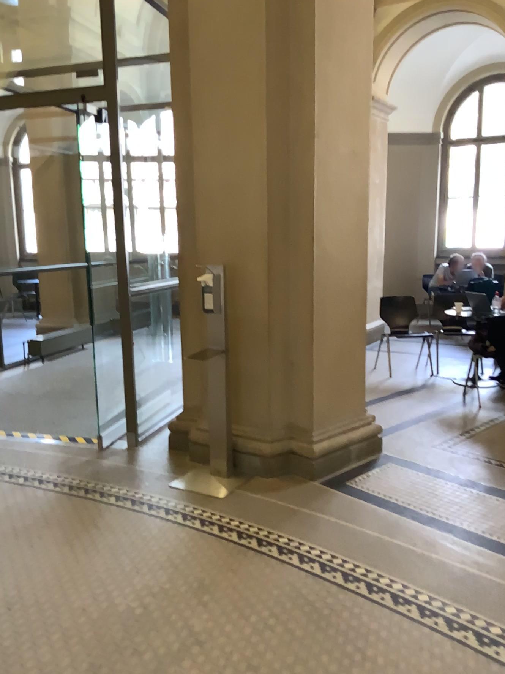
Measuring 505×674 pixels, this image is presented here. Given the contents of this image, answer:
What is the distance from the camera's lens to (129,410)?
171 inches

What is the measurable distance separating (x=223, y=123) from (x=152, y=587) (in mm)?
2628

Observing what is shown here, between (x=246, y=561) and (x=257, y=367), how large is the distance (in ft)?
4.34

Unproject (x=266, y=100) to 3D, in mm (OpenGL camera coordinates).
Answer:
(80, 1375, -3544)

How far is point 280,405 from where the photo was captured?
153 inches

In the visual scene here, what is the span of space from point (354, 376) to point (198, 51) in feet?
7.44

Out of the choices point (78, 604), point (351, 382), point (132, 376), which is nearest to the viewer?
point (78, 604)

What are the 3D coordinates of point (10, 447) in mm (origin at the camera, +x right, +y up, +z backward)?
(-1720, -787, -4280)

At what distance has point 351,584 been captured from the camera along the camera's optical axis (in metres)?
2.64

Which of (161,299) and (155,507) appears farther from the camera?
(161,299)

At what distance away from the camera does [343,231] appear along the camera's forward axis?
378 centimetres

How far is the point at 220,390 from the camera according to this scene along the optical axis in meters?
3.71

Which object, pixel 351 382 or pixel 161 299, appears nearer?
pixel 351 382

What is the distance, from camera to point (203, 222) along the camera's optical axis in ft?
12.7

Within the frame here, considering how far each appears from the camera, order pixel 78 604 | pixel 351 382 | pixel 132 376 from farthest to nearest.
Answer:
pixel 132 376 > pixel 351 382 > pixel 78 604

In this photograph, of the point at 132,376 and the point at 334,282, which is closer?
the point at 334,282

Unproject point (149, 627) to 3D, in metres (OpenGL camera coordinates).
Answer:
(-0.41, -1.15, -2.37)

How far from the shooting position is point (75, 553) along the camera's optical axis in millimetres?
2948

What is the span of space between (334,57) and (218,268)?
1.41m

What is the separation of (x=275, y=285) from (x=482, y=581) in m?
1.99

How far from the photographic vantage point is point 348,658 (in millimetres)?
2175

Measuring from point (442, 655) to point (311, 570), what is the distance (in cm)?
70

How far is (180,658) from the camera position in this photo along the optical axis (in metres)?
2.19
